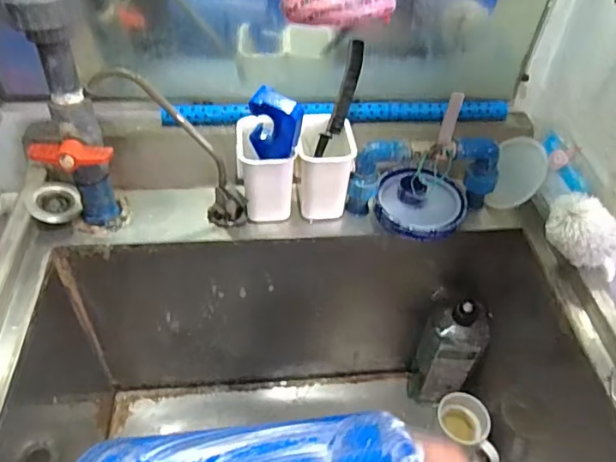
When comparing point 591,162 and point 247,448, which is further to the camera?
point 591,162

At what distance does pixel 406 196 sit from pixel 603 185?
0.798 ft

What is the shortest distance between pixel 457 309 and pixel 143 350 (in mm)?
526

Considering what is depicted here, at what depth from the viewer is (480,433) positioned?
0.860 m

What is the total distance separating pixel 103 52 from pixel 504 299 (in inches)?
25.75

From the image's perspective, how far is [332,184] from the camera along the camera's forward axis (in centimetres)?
67.3

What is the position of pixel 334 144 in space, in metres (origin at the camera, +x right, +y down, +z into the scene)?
(0.034, -0.113, 0.703)

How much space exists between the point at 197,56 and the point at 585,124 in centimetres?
51.0

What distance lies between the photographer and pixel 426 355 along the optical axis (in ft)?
2.894

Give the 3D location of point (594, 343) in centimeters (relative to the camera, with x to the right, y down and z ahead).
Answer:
(31.9, 12.5, 61.2)

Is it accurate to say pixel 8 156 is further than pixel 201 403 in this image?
No

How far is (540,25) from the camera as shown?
2.284ft

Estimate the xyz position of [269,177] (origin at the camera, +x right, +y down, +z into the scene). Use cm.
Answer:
(-4.6, -6.6, 66.1)

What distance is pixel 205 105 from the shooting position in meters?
0.734

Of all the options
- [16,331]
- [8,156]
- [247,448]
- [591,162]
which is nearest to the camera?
[247,448]

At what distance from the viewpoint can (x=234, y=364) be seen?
97.0 centimetres

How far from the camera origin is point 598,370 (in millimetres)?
594

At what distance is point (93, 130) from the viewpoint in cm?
63.2

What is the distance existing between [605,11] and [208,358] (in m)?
0.795

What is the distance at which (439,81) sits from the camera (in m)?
0.759

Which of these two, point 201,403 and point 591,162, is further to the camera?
point 201,403

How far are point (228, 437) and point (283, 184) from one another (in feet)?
0.952

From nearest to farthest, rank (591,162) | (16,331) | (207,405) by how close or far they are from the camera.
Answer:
1. (16,331)
2. (591,162)
3. (207,405)
